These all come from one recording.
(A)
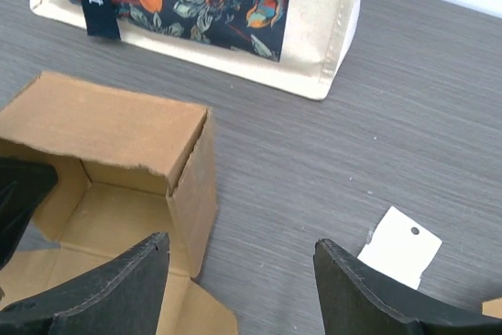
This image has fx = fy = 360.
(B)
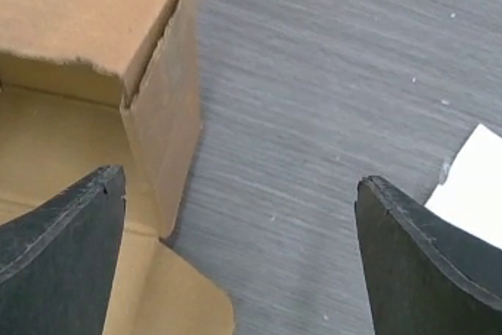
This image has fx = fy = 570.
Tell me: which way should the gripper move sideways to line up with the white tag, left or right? right
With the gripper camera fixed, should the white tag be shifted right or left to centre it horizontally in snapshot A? left
